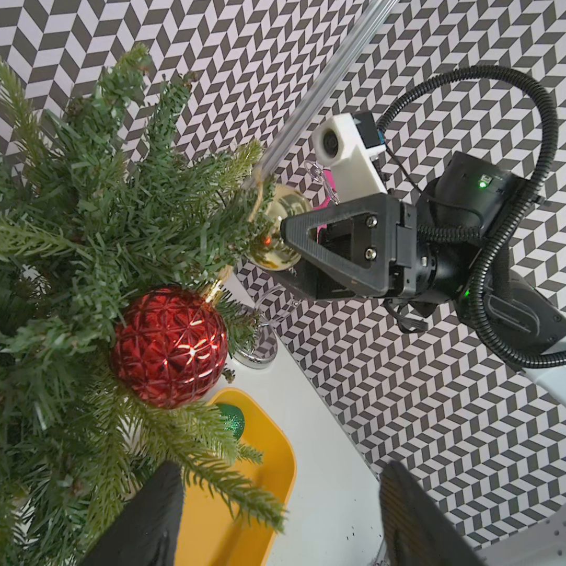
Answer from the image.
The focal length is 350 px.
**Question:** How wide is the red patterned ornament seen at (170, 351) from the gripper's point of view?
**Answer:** approx. 5.1 cm

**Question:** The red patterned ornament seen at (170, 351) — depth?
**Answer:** approx. 14.9 cm

